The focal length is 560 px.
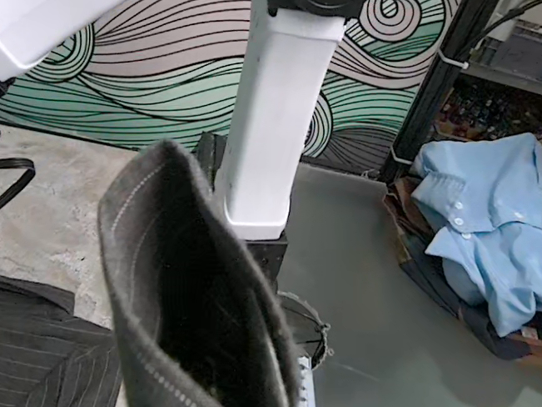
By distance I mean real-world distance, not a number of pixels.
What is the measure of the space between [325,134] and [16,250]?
443mm

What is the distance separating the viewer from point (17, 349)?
0.50 meters

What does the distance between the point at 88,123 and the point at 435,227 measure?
499mm

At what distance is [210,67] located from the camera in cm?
76.5

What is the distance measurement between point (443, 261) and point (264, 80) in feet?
1.37

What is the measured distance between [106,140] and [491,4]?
55.4 centimetres

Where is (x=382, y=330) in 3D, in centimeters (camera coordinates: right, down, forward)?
(12.7, 13.2, 64.5)

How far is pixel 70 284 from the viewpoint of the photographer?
573 mm

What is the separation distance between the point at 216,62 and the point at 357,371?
16.34 inches

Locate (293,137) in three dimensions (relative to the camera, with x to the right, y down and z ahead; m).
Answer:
(0.016, -0.045, 0.393)

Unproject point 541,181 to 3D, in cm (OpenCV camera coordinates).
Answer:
(35.4, -2.8, 72.2)

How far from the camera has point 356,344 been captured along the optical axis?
62.1cm

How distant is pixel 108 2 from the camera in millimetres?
319

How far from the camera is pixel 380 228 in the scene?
0.77 meters

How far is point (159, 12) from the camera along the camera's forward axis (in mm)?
715

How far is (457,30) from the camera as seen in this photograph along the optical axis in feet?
2.32

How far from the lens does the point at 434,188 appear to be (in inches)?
28.52
